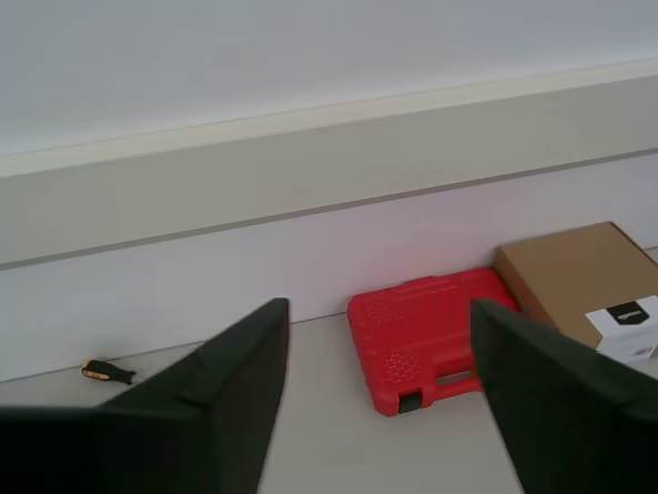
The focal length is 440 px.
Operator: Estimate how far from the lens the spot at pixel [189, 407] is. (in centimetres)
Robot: 5.7
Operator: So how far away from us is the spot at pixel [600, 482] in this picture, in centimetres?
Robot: 6.0
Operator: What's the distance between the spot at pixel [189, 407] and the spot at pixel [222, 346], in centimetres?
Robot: 2.0
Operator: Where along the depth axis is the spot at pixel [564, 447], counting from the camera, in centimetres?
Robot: 6.8
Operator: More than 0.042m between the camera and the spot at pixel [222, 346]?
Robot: Yep.
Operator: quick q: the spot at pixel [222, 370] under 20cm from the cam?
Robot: Yep.
